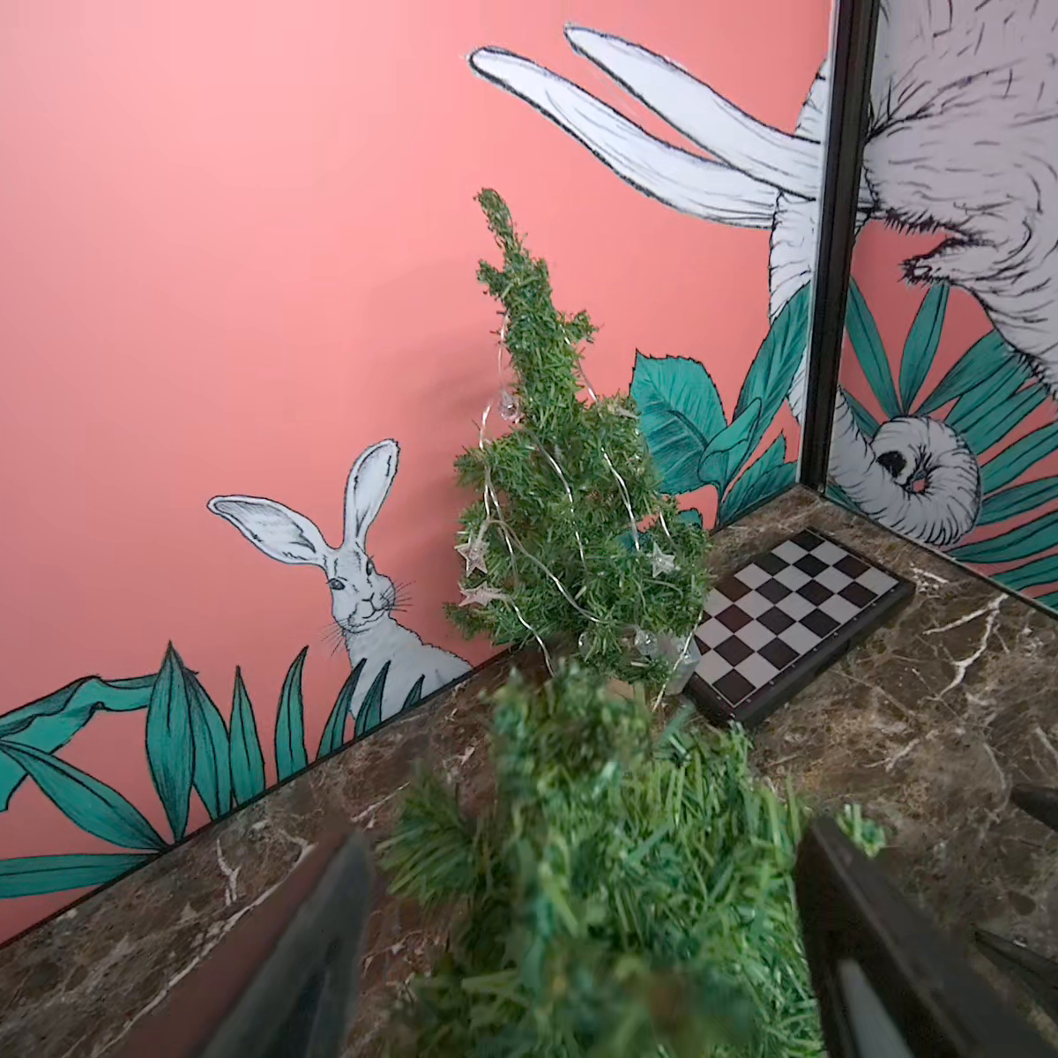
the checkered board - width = 14.8 cm.
